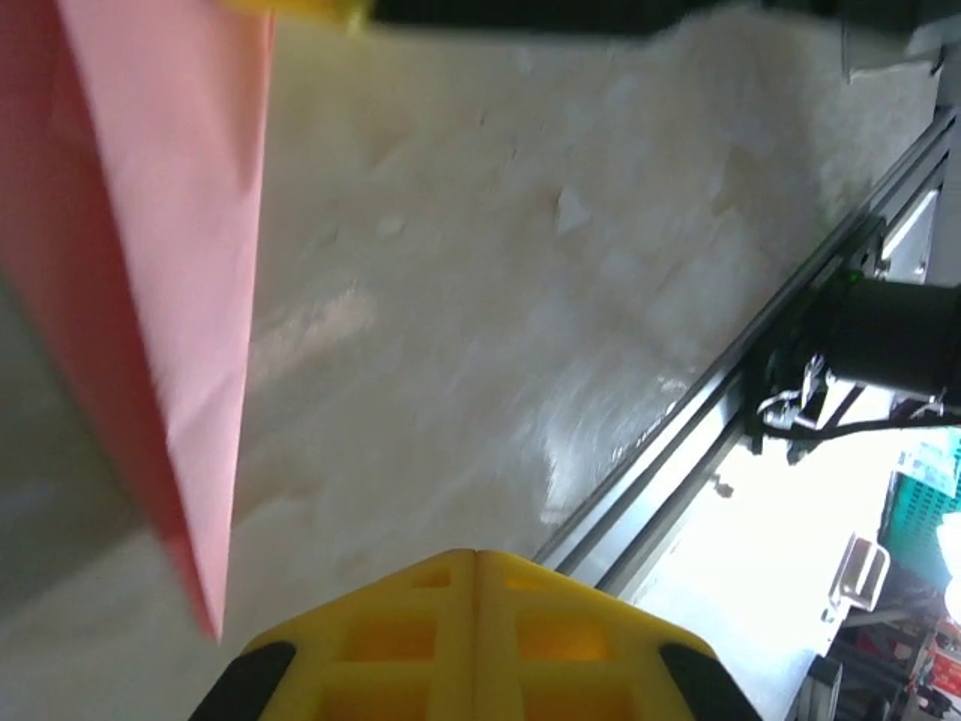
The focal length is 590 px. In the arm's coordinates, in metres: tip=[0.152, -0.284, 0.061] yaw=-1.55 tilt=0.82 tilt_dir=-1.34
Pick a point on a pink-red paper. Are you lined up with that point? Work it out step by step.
Pink-red paper: at (135, 98)
Going straight down, the gripper lands at: (309, 478)
Gap right in the image ≈ -0.023 m
Gap up in the image ≈ 0.073 m
Image right, in the arm's axes = (cos(yaw), sin(yaw)) = (cos(-1.55), sin(-1.55)) = (0.021, -1.000)
Image up, in the arm's axes = (-sin(yaw), cos(yaw)) = (1.000, 0.021)
Move = gap right × image right + gap up × image up = -0.023 × (0.021, -1.000) + 0.073 × (1.000, 0.021) = (0.073, 0.025) m
Goal = tip + move = (0.152, -0.284) + (0.073, 0.025) = (0.225, -0.259) m
Length of the move = √(0.073² + 0.025²) = 0.077 m
Lined up (within 0.02 m)? 0.077 ≥ 0.02, so no
